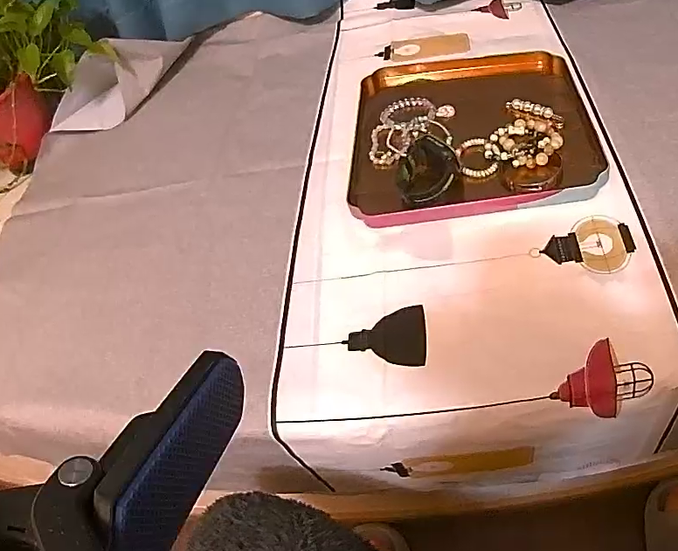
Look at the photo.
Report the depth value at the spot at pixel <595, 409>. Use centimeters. 35.5 centimeters
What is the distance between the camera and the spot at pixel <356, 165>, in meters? 0.552 meters
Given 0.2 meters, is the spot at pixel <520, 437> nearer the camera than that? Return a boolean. false
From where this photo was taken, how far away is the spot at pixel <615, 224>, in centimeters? 42.5 centimeters
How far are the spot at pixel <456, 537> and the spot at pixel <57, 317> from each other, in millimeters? 654 millimeters
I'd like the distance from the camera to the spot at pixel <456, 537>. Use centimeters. 78.3 centimeters
